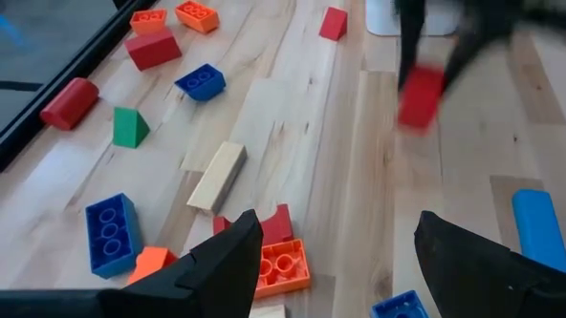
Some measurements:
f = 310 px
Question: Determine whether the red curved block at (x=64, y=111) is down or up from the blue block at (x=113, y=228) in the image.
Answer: up

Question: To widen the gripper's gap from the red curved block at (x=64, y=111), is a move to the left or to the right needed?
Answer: right

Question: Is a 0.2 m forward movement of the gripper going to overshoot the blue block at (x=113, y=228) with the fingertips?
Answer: Yes

